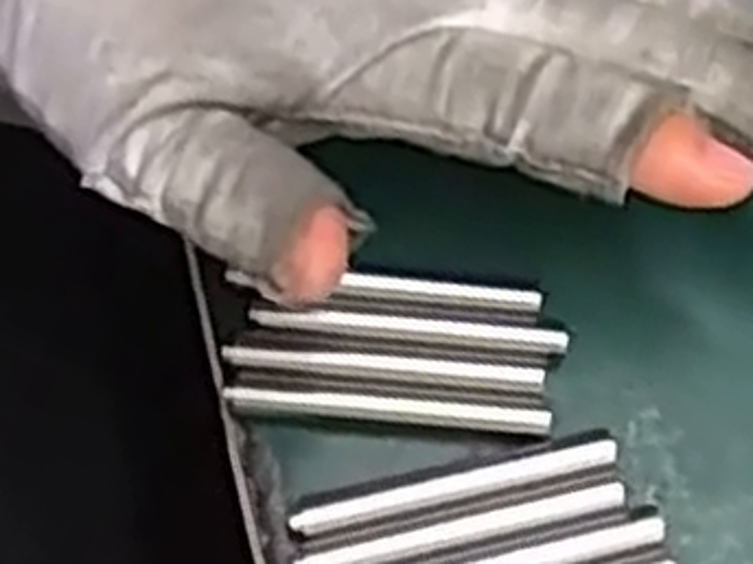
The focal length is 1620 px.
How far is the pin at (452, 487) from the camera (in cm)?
28.6
